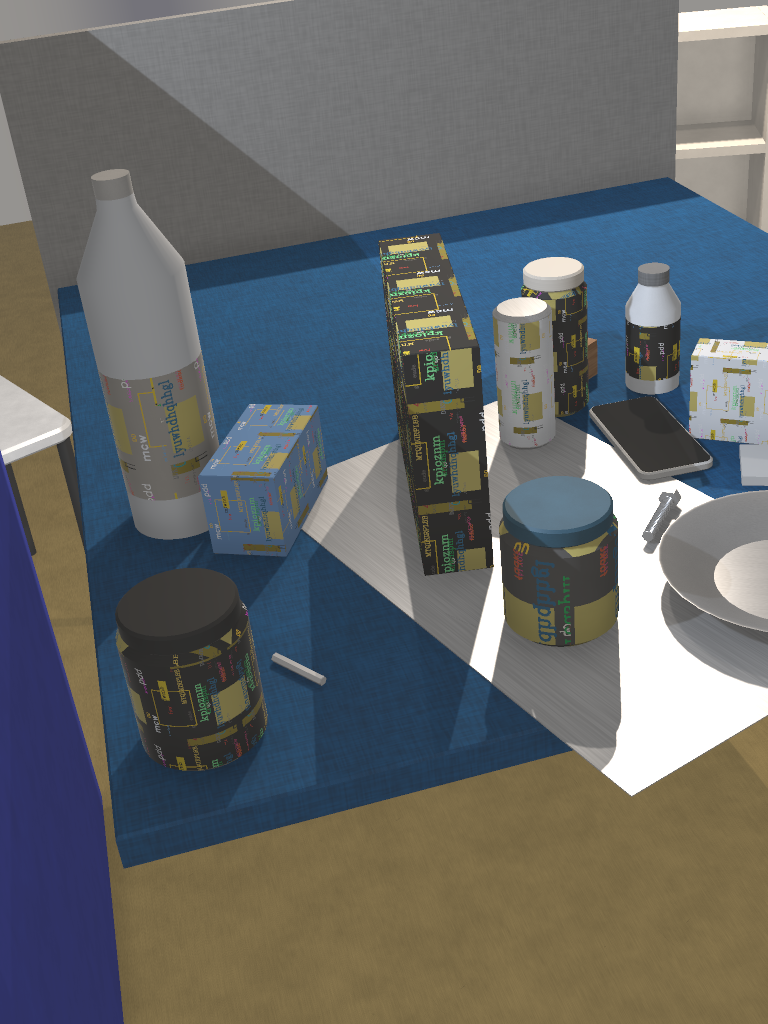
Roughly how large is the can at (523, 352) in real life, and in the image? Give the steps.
Physical size ~ 14.0 cm
Endpoints: (521, 297), (527, 449)
Size in the image = sqrt((527 - 521)**2 + (449 - 297)**2) = 152 px
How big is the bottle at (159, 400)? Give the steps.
Physical size ~ 31.6 cm
Endpoints: (107, 170), (191, 535)
Size in the image = sqrt((191 - 107)**2 + (535 - 170)**2) = 375 px
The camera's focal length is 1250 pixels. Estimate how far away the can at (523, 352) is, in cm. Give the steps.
Distance = focal length * physical size / size in the image = 1250 * 14.0 / 152 = 115.1 cm
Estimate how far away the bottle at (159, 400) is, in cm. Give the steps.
Distance = focal length * physical size / size in the image = 1250 * 31.6 / 375 = 105.3 cm
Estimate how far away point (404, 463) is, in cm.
116.1
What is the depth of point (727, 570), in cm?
96.5
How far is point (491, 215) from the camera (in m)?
1.771
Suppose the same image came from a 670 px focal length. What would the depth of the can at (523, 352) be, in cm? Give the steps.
Distance = focal length * physical size / size in the image = 670 * 14.0 / 152 = 61.7 cm
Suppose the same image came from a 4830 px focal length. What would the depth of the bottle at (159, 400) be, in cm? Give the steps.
Distance = focal length * physical size / size in the image = 4830 * 31.6 / 375 = 407.0 cm
